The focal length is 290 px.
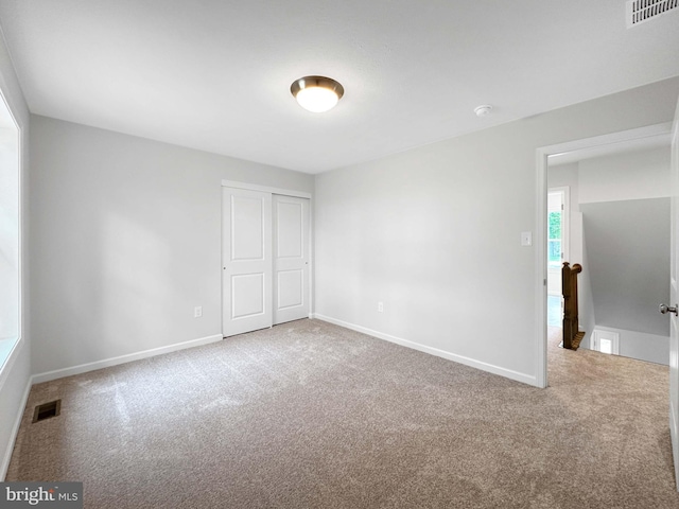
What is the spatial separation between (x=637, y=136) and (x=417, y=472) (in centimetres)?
276

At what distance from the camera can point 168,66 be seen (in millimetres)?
1856

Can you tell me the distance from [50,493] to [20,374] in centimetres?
123

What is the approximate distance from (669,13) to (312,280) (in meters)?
4.39

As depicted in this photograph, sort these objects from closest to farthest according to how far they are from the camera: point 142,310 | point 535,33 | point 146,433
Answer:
point 535,33 → point 146,433 → point 142,310

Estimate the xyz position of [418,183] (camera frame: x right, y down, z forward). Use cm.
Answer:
(94, -84, 346)

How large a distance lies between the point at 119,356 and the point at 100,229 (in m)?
1.33

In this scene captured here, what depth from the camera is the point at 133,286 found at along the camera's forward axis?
3.14m

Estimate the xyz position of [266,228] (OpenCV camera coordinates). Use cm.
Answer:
(-107, -38, 429)

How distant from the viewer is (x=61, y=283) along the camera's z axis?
2732 millimetres

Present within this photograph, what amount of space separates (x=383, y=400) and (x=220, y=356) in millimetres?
1915

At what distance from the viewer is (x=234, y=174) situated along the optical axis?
3916 mm

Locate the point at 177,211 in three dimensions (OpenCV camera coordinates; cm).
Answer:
(-190, -50, 342)

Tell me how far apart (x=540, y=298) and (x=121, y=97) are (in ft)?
12.6

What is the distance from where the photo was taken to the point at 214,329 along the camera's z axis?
12.4ft

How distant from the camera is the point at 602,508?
4.52 ft

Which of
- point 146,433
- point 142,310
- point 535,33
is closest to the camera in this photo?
point 535,33

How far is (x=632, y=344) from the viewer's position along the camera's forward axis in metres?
4.36

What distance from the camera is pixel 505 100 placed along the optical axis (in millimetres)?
2303

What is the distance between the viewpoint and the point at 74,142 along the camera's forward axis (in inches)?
110

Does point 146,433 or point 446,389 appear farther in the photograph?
point 446,389

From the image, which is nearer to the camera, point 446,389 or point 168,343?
point 446,389

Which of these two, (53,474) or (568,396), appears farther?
(568,396)
